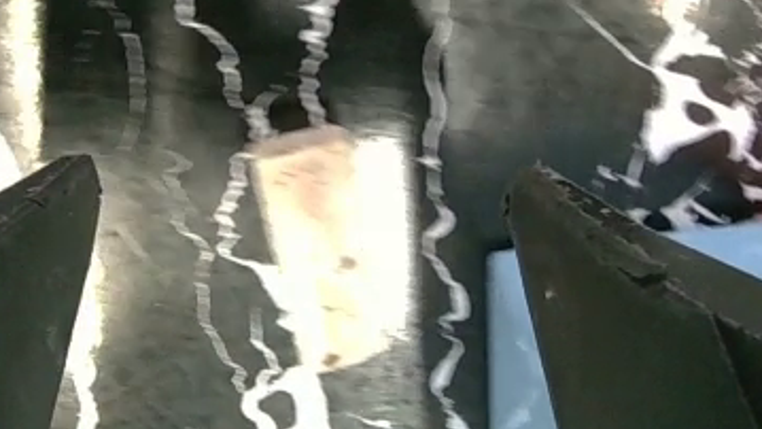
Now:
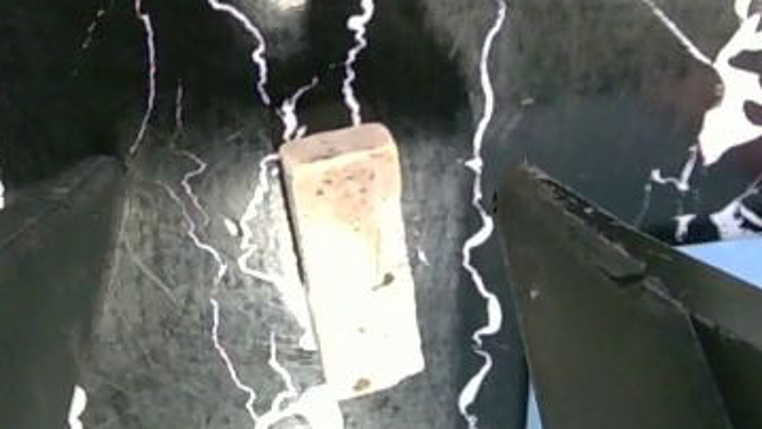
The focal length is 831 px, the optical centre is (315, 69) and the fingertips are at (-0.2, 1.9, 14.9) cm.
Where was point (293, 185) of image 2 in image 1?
[260, 179]
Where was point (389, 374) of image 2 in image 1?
[356, 351]
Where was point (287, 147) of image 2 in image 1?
[252, 145]
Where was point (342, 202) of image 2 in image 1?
[303, 193]
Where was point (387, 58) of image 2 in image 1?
[342, 67]
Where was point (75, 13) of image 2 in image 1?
[69, 33]
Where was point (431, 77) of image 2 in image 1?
[381, 83]
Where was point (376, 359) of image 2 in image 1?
[343, 336]
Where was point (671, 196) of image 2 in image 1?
[622, 192]
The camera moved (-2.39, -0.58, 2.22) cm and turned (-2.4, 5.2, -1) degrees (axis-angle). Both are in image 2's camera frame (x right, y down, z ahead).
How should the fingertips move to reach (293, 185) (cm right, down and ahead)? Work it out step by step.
In image 1: (260, 179)
Lens distortion: small
Without the rotation = (260, 179) rotated by (2.4, -5.2, 1) degrees = (182, 143)
Disparity in x = 182 − 293 = -111 px
Pixels from centre = 182 − 315 = -133 px
Depth = (focal length × move right − pixels from centre × move ahead) / disparity = (831 × (-2.39) − (-133) × 2.22) / (-111) = (-1986.09 − (-295.26)) / (-111) = -1690.83 / (-111) = 15.2 cm
Right of the camera = (x − centre x) × depth / focal length = (293 − 315) × 15.2 / 831 = -0.4 cm
Down from the camera = (y − centre y) × depth / focal length = (185 − 69) × 15.2 / 831 = 2.1 cm
From the fingertips = (right, down, depth) − fingertips = (-0.4, 2.1, 15.2) − (-0.2, 1.9, 14.9) = (-0.2, 0.2, 0.3) cm
Between the fingers? yes
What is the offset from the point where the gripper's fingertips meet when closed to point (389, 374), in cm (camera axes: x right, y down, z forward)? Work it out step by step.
In image 1: (356, 351)
Lens distortion: small
Without the rotation = (356, 351) rotated by (2.4, -5.2, 1) degrees = (276, 313)
Disparity in x = 276 − 389 = -113 px
Pixels from centre = 276 − 315 = -39 px
Depth = (focal length × move right − pixels from centre × move ahead) / disparity = (831 × (-2.39) − (-39) × 2.22) / (-113) = (-1986.09 − (-86.58)) / (-113) = -1899.51 / (-113) = 16.8 cm
Right of the camera = (x − centre x) × depth / focal length = (389 − 315) × 16.8 / 831 = 1.5 cm
Down from the camera = (y − centre y) × depth / focal length = (374 − 69) × 16.8 / 831 = 6.2 cm
From the fingertips = (right, down, depth) − fingertips = (1.5, 6.2, 16.8) − (-0.2, 1.9, 14.9) = (1.7, 4.3, 1.9) cm
Between the fingers? no
